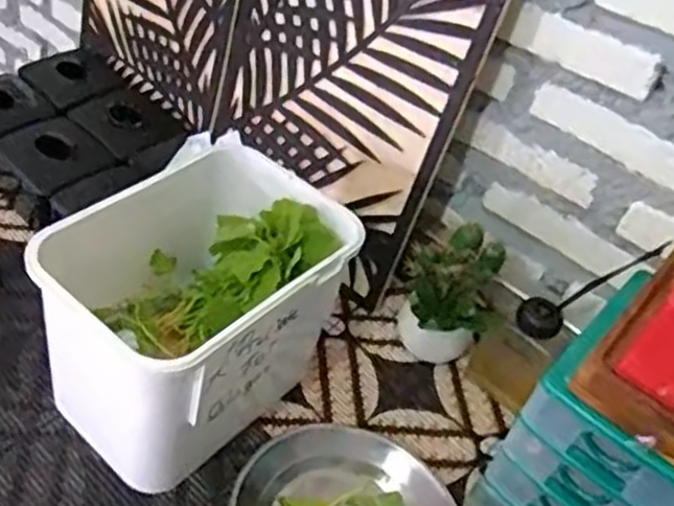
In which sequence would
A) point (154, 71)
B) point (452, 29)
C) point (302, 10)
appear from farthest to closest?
point (154, 71) > point (302, 10) > point (452, 29)

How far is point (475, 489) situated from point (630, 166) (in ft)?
1.101

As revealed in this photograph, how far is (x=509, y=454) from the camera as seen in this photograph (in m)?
0.706

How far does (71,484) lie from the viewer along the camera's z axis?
68.8 centimetres

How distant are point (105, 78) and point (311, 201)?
48.1 centimetres

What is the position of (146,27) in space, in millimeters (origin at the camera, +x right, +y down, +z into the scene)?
(-259, -307, 982)

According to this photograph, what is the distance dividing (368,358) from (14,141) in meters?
0.524

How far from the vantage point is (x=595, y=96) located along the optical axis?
0.732m

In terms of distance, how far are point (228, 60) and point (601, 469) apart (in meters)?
0.590

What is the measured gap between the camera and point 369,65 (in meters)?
0.810

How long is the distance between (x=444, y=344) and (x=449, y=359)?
0.66 inches

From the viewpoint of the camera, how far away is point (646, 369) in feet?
1.889

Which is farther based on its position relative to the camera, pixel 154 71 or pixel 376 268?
pixel 154 71

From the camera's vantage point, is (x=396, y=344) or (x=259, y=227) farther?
(x=396, y=344)

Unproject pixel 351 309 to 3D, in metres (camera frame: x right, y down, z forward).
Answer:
(0.013, 0.065, 0.909)

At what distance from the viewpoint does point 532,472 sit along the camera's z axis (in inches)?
27.45

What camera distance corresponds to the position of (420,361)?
0.882 metres

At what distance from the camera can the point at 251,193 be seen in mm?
761

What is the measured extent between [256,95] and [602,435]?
52.5cm

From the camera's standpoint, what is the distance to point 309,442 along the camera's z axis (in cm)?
73.2

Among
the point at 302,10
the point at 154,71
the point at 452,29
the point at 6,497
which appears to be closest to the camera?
the point at 6,497

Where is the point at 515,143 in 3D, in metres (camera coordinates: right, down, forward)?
(0.178, -0.114, 0.806)

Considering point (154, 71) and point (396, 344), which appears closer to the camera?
point (396, 344)
